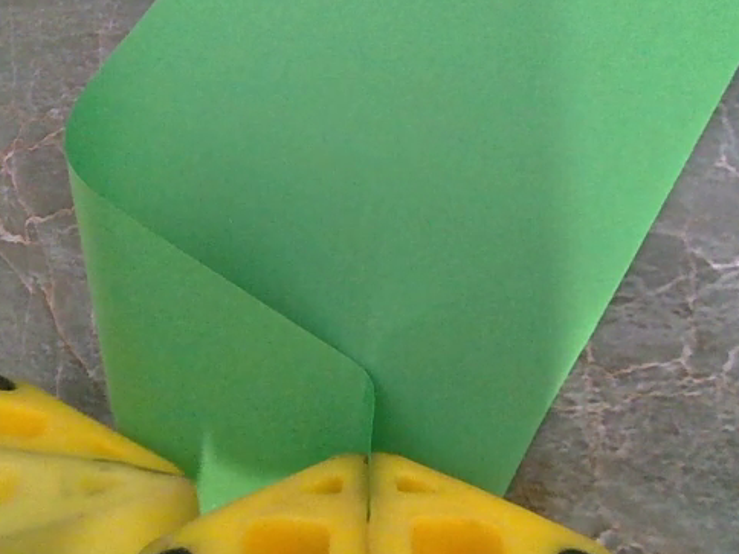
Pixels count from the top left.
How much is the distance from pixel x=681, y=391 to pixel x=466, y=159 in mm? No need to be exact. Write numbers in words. forty-five millimetres
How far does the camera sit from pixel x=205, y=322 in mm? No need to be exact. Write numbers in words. one hundred two millimetres
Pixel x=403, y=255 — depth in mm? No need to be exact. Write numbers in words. ninety-three millimetres
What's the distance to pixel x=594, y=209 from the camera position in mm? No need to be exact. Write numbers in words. eighty-four millimetres
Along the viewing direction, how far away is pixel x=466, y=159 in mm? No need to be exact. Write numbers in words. ninety millimetres
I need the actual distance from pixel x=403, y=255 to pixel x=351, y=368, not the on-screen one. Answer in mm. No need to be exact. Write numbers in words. twenty millimetres
